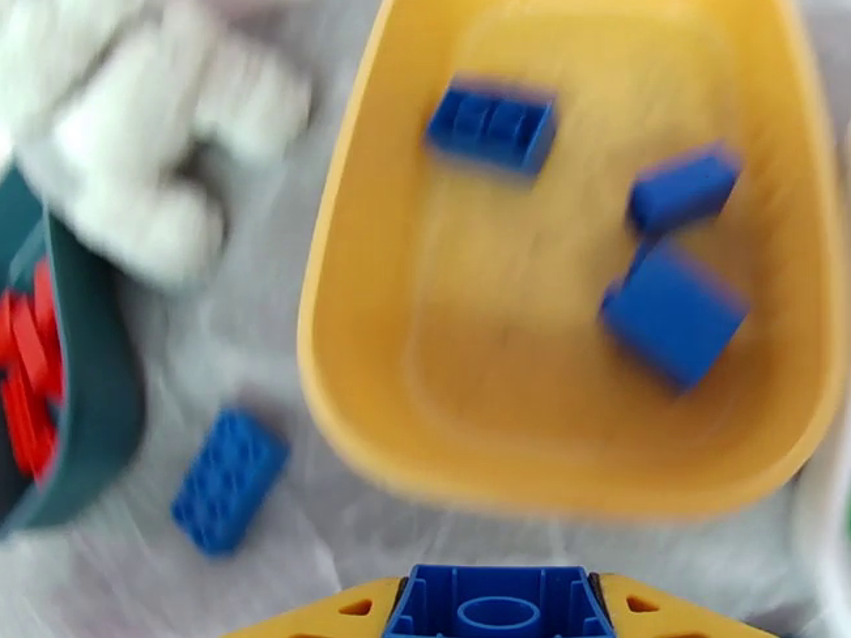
When the yellow tub near <466, 378> is moved to the blue brick near <668, 311>, does it go right or left in the photo?
Options: left | right
right

Looking at this image, is the yellow tub near <466, 378> placed to the right or the left of the white-and-grey plush dog?
Options: left | right
right

In the camera image, is the yellow tub near <466, 378> up or down from the white-and-grey plush dog?
Options: up | down
down

The white-and-grey plush dog stays where it is. Does the blue brick near <668, 311> need to move up or down in the image to get there?
Options: up | down
up

